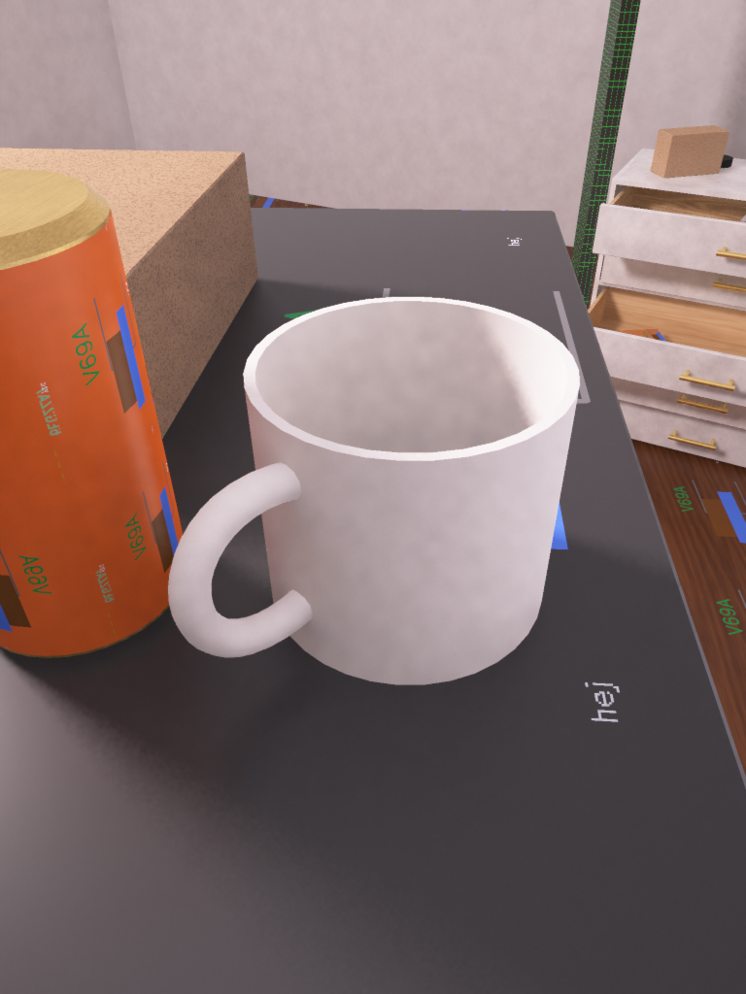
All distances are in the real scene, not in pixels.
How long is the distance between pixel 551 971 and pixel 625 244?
1.582 m

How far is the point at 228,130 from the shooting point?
10.848 feet

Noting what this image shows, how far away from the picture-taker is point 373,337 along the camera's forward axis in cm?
24.0

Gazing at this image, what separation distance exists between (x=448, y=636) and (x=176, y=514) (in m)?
0.092

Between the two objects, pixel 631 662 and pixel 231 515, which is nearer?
pixel 231 515

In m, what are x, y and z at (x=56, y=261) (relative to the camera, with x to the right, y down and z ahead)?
(-0.067, -0.050, 0.162)

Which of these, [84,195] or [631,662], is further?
[631,662]

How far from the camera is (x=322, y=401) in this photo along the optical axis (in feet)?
0.803

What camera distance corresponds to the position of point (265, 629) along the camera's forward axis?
202mm

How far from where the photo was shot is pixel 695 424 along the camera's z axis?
1.733 m

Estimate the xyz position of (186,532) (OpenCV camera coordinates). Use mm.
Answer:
(-42, 8, 173)

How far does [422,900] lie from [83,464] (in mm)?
129

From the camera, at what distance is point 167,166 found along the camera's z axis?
38.5 cm

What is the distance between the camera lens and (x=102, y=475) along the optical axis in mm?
194

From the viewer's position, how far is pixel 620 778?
19.2cm

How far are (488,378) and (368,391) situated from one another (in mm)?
40

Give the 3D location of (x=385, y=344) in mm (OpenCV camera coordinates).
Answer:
(4, -49, 243)

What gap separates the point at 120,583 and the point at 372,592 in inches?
2.89

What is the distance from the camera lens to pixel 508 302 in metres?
0.419

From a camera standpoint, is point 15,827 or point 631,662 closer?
point 15,827

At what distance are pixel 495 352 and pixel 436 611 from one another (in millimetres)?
85
